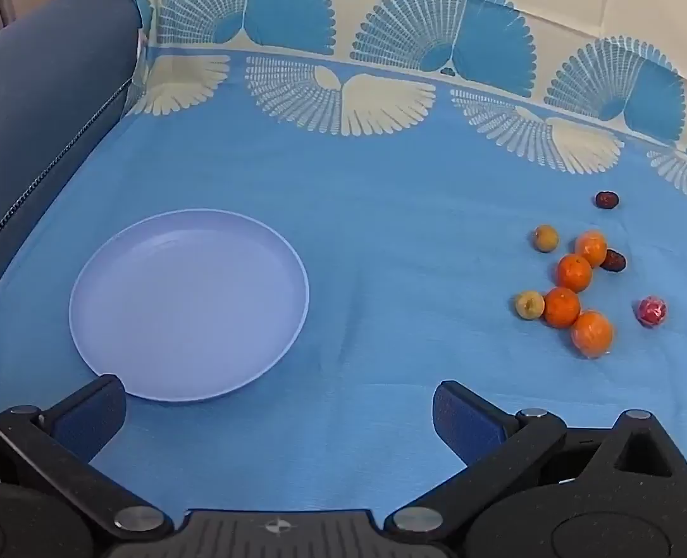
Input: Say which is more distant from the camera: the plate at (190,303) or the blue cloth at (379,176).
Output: blue cloth
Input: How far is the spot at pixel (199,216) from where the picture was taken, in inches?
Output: 17.0
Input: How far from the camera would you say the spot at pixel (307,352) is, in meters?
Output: 0.372
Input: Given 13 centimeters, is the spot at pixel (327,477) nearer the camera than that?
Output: no
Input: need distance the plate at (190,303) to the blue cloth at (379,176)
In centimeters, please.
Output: 26.0
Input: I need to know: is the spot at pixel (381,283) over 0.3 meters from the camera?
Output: yes
